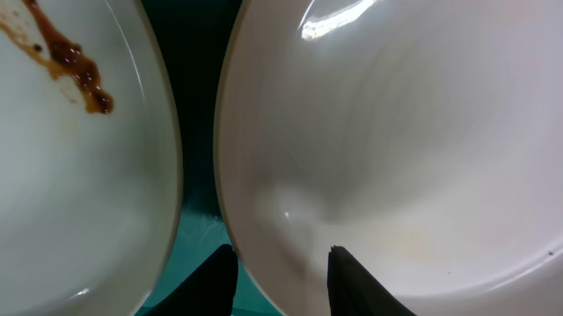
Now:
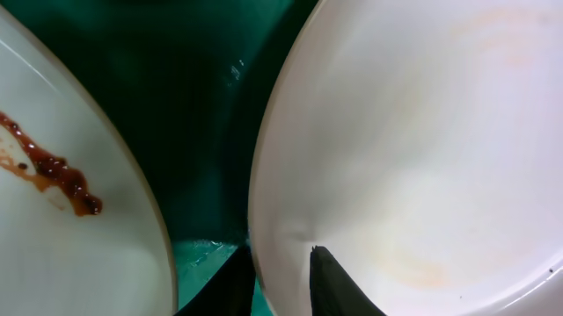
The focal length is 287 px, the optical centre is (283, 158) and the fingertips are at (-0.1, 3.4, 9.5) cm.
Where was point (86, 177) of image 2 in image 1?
[100, 71]
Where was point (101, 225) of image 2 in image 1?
[110, 126]
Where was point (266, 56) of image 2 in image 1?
out of view
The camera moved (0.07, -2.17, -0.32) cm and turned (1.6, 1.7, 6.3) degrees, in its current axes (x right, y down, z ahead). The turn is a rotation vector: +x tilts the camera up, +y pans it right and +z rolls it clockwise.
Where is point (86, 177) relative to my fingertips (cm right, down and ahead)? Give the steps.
Same point in image 1: (100, 71)
Lens distortion: small
With the camera's turn undone = (100, 71) rotated by (-1.6, -1.7, -6.3) degrees = (81, 99)
Parallax in y = 99 - 177 = -78 px
Pixels from centre = 99 - 158 = -59 px
Depth = (focal length * move down - pixels from centre * move ahead) / parallax = (287 * (-2.17) - (-59) * (-0.32)) / (-78) = (-622.79 - 18.88) / (-78) = -641.67 / (-78) = 8.2 cm
Right of the camera = (x - centre x) * depth / focal length = (86 - 283) * 8.2 / 287 = -5.6 cm
Down from the camera = (y - centre y) * depth / focal length = (177 - 158) * 8.2 / 287 = 0.5 cm
From the fingertips = (right, down, depth) - fingertips = (-5.6, 0.5, 8.2) - (-0.1, 3.4, 9.5) = (-5.5, -2.9, -1.3) cm
Would the fingertips close on that exact spot? no
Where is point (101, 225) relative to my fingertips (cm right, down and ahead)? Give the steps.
Same point in image 1: (110, 126)
Lens distortion: small
With the camera's turn undone = (110, 126) rotated by (-1.6, -1.7, -6.3) degrees = (96, 154)
Parallax in y = 154 - 225 = -71 px
Pixels from centre = 154 - 158 = -4 px
Depth = (focal length * move down - pixels from centre * move ahead) / parallax = (287 * (-2.17) - (-4) * (-0.32)) / (-71) = (-622.79 - 1.28) / (-71) = -624.07 / (-71) = 8.8 cm
Right of the camera = (x - centre x) * depth / focal length = (101 - 283) * 8.8 / 287 = -5.6 cm
Down from the camera = (y - centre y) * depth / focal length = (225 - 158) * 8.8 / 287 = 2.1 cm
From the fingertips = (right, down, depth) - fingertips = (-5.6, 2.1, 8.8) - (-0.1, 3.4, 9.5) = (-5.5, -1.3, -0.7) cm
Would the fingertips close on that exact spot? no
